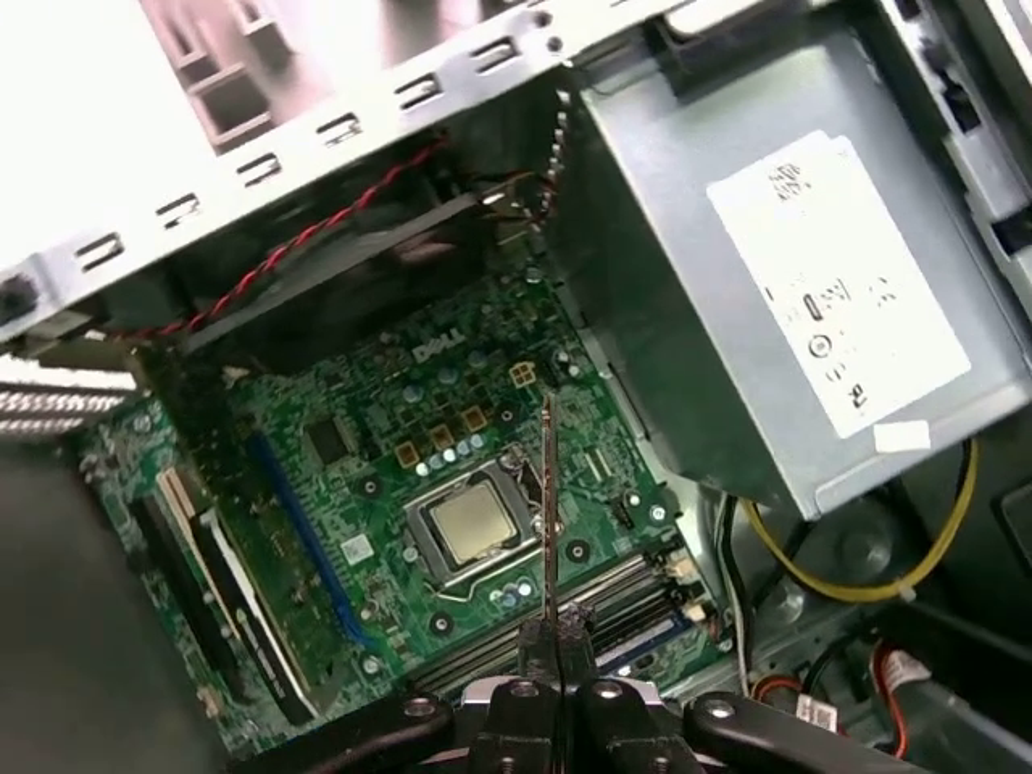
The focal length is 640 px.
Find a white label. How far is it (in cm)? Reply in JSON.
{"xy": [839, 281], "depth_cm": 17.6}
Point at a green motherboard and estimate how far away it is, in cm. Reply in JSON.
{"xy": [379, 410], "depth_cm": 31.4}
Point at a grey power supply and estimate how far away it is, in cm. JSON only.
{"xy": [679, 308], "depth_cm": 18.7}
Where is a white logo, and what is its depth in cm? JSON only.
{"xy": [434, 342], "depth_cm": 31.6}
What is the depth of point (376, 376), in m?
0.315
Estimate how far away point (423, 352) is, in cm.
31.5
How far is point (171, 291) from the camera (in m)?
0.173
